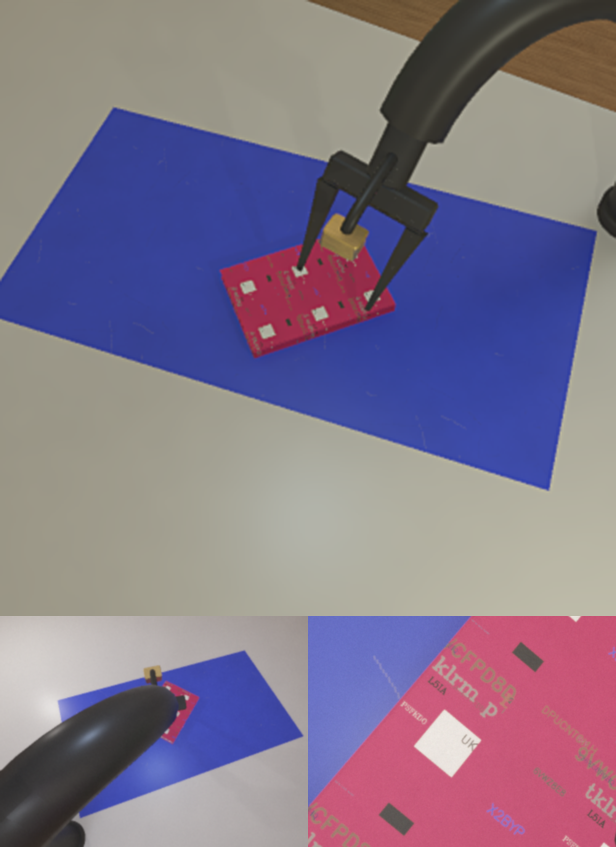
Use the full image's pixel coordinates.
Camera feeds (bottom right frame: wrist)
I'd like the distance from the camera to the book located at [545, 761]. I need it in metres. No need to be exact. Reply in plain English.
Along the camera's viewing axis, the book located at [545, 761] is 0.14 m out.
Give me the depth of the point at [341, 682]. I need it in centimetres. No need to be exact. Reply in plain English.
The point at [341, 682] is at a depth of 15 cm.
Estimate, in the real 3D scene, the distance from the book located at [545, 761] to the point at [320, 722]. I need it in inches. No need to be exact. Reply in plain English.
The straight-line distance between the book located at [545, 761] and the point at [320, 722] is 3 in.
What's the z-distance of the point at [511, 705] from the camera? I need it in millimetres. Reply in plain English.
The camera sees the point at [511, 705] at a depth of 144 mm.
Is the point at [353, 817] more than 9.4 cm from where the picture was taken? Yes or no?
Yes.
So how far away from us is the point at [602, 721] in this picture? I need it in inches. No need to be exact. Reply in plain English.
Along the camera's viewing axis, the point at [602, 721] is 6 in out.
